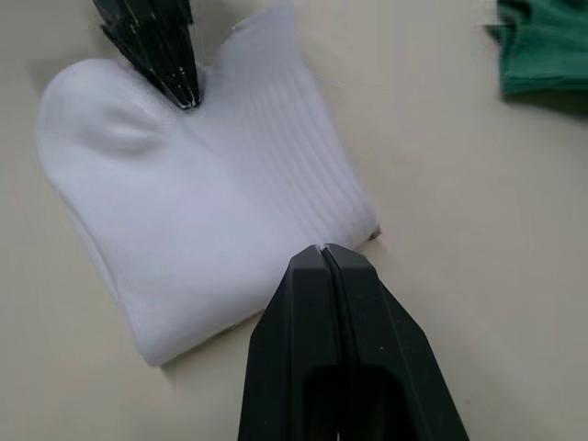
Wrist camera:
Along the camera's viewing axis, the surface at <458, 422> is 5.3 centimeters out.
Along the camera's viewing axis, the surface at <172, 186> is 12.0 centimeters out.
Along the camera's viewing axis, the surface at <177, 108> is 13.1 centimeters out.
